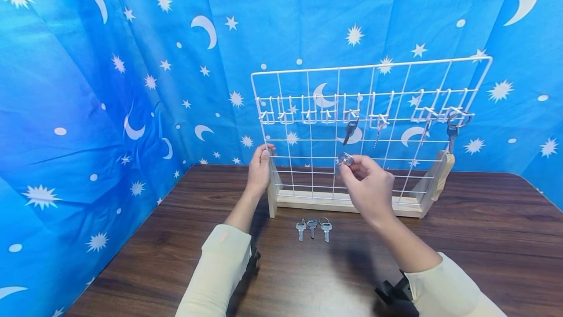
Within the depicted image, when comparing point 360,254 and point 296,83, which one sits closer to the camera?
point 360,254

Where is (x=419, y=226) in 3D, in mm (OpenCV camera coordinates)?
(316, 171, 474)

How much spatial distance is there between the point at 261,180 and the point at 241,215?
8.4cm

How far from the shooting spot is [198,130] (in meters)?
0.706

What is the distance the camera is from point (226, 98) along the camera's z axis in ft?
1.979

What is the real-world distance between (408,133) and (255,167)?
1.417 ft

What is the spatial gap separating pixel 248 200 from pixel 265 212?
0.549ft

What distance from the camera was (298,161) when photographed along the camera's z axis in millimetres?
707

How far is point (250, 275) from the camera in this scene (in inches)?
16.73

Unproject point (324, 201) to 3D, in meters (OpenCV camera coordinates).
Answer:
(0.116, 0.121, 0.534)

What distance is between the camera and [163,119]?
2.098 feet

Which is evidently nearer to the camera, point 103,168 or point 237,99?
point 103,168

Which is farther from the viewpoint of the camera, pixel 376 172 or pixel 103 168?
pixel 103 168

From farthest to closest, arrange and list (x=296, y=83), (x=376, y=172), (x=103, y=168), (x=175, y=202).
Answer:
(x=175, y=202) → (x=296, y=83) → (x=103, y=168) → (x=376, y=172)

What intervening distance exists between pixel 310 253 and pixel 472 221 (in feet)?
1.215

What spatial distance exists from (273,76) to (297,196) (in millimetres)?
357

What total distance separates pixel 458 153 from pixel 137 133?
2.815ft

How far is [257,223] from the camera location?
536mm

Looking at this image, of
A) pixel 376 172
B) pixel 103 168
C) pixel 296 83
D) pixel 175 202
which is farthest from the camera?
pixel 175 202

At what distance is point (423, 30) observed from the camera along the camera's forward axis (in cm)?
44.2

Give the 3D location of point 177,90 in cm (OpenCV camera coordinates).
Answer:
(-30.3, -22.6, 63.6)

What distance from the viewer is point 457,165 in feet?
1.956

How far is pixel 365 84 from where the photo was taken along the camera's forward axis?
52.6 cm
